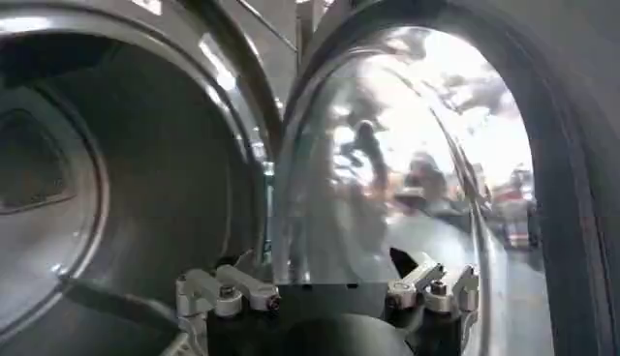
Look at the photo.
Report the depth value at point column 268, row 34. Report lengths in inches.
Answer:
About 20.8 in
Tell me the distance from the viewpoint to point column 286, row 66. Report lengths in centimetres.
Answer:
About 58.1 cm
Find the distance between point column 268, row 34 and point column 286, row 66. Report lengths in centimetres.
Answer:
About 6.8 cm
